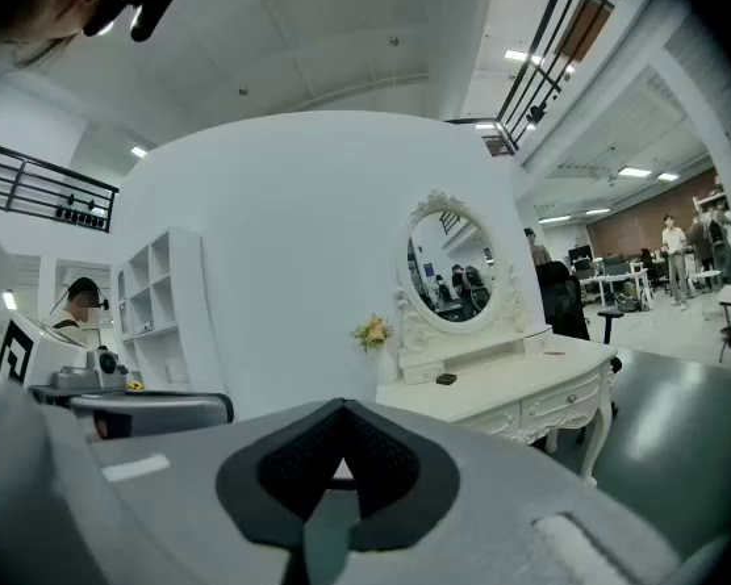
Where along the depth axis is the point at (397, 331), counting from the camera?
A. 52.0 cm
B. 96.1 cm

B

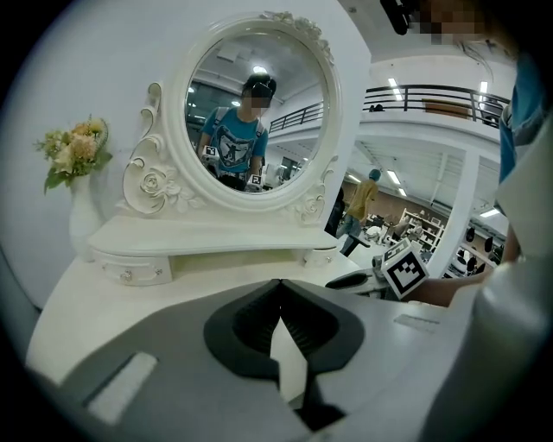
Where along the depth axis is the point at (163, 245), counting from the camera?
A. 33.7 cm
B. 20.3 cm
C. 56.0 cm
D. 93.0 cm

B

